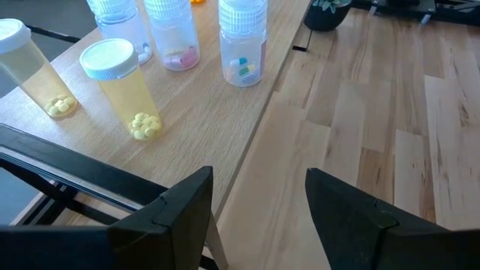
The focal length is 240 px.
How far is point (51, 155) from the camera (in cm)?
11.5
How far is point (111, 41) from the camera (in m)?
0.13
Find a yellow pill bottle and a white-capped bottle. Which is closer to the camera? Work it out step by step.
Yellow pill bottle: pixel (109, 58), depth ≈ 11.8 cm
White-capped bottle: pixel (242, 14), depth ≈ 15.3 cm
Depths: 11.8 < 15.3
Answer: yellow pill bottle
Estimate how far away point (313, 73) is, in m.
0.42
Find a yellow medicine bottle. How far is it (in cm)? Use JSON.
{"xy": [25, 64], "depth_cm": 14.5}
